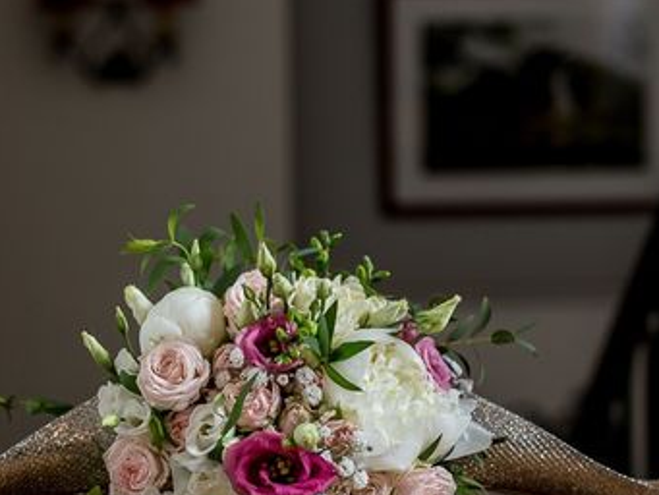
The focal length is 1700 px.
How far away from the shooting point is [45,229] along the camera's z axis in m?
5.25

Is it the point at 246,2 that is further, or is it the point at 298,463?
the point at 246,2

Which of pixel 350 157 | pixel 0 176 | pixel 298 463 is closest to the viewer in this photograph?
pixel 298 463

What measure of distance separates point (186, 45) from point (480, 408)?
12.9ft

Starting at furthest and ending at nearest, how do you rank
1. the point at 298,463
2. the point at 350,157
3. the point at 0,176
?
the point at 350,157
the point at 0,176
the point at 298,463

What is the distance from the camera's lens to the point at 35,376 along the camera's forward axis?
17.3 ft

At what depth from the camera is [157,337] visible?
1.40 meters

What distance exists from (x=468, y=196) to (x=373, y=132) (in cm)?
42

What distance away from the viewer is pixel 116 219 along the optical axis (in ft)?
17.2

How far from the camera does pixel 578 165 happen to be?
627 centimetres

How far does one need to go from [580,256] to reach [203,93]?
1.71 m

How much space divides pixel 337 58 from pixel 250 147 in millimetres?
1055

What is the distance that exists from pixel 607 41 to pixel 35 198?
2261mm

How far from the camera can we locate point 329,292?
1.40m

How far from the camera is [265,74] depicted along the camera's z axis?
17.4 ft

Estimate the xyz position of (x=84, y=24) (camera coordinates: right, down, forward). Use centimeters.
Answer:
(-76, -69, 529)

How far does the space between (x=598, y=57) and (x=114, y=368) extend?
198 inches

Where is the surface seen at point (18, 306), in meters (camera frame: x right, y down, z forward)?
(-0.97, 0.18, 5.26)

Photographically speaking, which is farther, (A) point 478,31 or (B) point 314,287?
(A) point 478,31

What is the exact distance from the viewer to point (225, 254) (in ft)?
4.78

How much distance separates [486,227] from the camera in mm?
6261

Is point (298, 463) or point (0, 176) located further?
point (0, 176)

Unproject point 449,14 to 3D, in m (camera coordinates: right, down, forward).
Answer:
(0.44, -0.85, 6.24)
